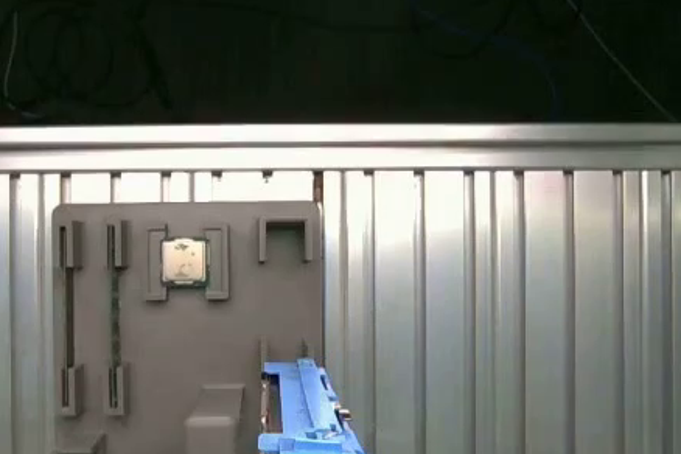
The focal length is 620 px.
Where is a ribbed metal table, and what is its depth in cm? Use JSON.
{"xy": [521, 353], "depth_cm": 48.4}
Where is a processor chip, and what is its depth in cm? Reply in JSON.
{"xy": [187, 261], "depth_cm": 46.0}
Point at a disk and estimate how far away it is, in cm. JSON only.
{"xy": [308, 434], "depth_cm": 15.6}
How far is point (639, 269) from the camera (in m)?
0.49
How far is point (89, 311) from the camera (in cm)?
46.8
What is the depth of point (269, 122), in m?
1.31
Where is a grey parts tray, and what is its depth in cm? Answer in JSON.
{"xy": [240, 336], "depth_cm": 47.2}
